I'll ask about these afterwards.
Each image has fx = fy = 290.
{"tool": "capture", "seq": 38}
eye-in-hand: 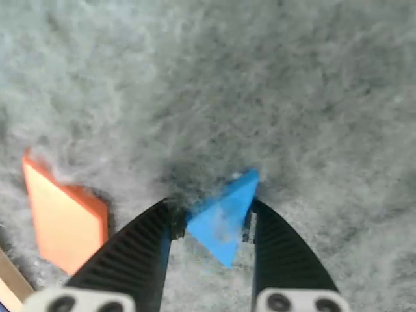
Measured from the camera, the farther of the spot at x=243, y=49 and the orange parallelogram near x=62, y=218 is the orange parallelogram near x=62, y=218.
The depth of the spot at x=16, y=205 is 0.12 m.
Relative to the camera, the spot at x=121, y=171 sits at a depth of 0.11 m.
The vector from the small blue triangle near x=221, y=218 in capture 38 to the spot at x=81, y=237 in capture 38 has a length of 0.06 m.
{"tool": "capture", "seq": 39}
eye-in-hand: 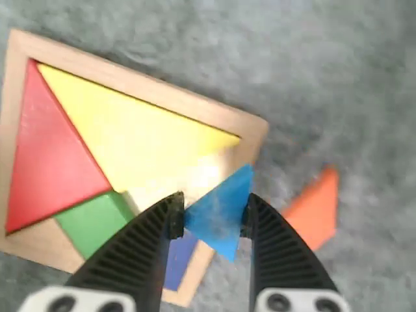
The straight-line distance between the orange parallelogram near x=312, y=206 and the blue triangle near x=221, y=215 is 0.06 m.
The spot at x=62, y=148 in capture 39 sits 0.14 m from the camera.
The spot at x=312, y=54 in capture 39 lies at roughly 0.14 m from the camera.
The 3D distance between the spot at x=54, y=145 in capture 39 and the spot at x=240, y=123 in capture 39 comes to 0.09 m.
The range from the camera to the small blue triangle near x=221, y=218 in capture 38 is 0.11 m.
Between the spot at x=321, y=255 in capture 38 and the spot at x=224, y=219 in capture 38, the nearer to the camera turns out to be the spot at x=224, y=219 in capture 38.
